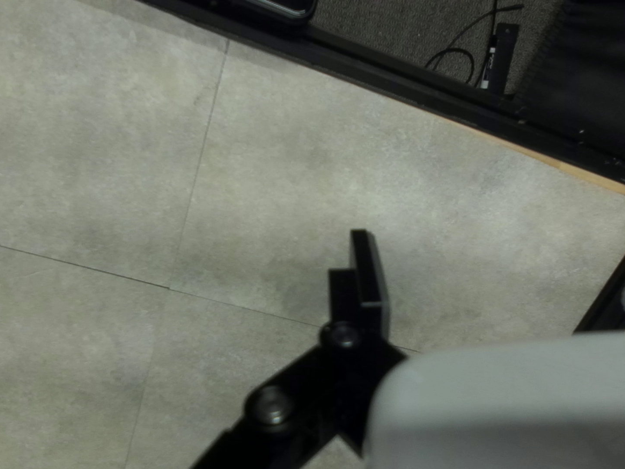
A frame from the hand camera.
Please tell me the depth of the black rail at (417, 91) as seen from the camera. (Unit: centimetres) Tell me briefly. Close to 27.3 centimeters.
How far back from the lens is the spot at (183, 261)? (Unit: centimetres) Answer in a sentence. The camera is 31.8 centimeters from the spot at (183, 261).
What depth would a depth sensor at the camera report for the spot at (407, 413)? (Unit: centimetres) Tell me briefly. 7.1 centimeters from the camera.
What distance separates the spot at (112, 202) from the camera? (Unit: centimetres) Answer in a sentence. The spot at (112, 202) sits about 29.9 centimeters away.
